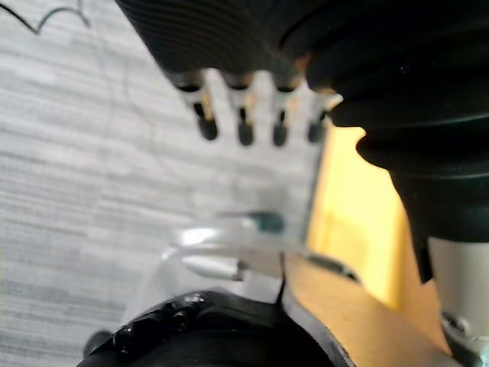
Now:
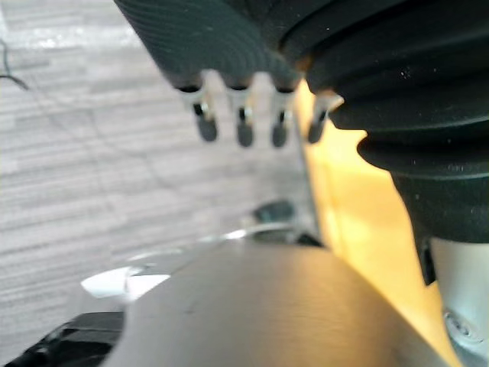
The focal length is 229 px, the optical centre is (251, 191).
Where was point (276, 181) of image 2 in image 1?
[279, 195]
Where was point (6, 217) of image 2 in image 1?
[22, 122]
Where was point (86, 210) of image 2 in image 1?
[98, 147]
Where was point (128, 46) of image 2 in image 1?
hidden
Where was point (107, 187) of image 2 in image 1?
[126, 135]
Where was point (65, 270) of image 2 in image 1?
[53, 193]
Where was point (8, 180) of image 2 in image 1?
[39, 90]
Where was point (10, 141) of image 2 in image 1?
[57, 56]
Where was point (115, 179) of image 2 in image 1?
[137, 131]
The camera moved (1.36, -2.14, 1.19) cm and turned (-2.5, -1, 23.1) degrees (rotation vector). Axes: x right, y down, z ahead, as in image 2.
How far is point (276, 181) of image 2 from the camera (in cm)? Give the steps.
In image 1: (279, 195)
Lens distortion: small
Without the rotation = (279, 195) rotated by (2.5, 1, -23.1) degrees = (280, 173)
Disparity in y = 173 - 181 = -8 px, too small to triangulate
Depth: about 57.1 cm
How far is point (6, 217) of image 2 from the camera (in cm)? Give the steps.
In image 1: (22, 122)
Lens distortion: small
Without the rotation = (22, 122) rotated by (2.5, 1, -23.1) degrees = (18, 207)
Disparity in x = 18 - 6 = 12 px
Pixels from centre = 18 - 251 = -233 px
Depth = (focal length * move right - pixels from centre * move ahead) / disparity = (229 * 1.36 - (-233) * 1.19) / 12 = (311.44 - (-277.27)) / 12 = 588.71 / 12 = 49.1 cm
